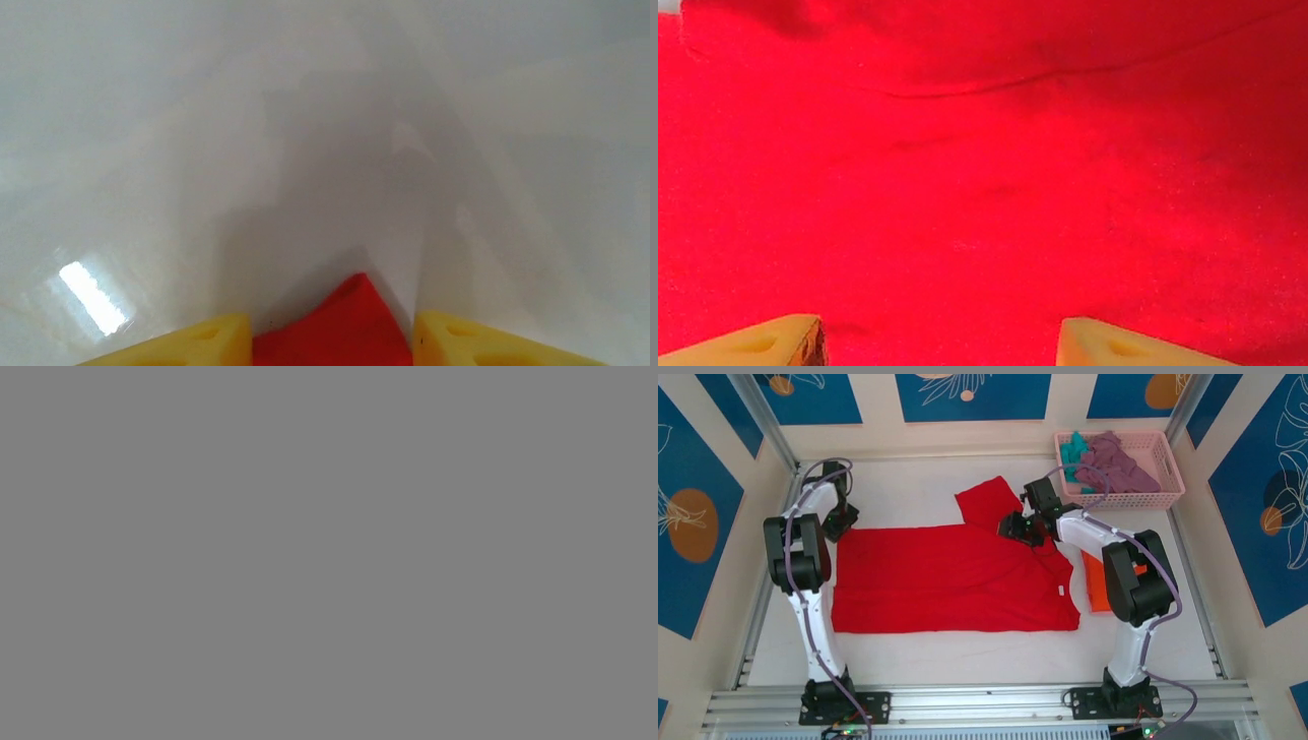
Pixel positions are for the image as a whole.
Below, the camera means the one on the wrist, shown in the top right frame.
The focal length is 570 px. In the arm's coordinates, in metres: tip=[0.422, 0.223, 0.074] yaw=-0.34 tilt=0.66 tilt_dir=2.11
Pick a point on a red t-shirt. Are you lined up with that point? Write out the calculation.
Red t-shirt: at (980, 81)
Where the gripper would land if lowered vertically: (1056, 262)
Offset right in the picture ≈ -0.021 m
Offset up in the picture ≈ 0.045 m
Picture right, in the arm's axes = (cos(yaw), sin(yaw)) = (cos(-0.34), sin(-0.34)) = (0.943, -0.333)
Picture up, in the arm's axes = (-sin(yaw), cos(yaw)) = (0.333, 0.943)
Move = offset right × picture right + offset up × picture up = -0.021 × (0.943, -0.333) + 0.045 × (0.333, 0.943) = (-0.005, 0.049) m
Target = tip + move = (0.422, 0.223) + (-0.005, 0.049) = (0.417, 0.272) m
Length of the move = √((-0.005)² + 0.049²) = 0.049 m
Lined up (within 0.02 m)? 0.049 ≥ 0.02, so no
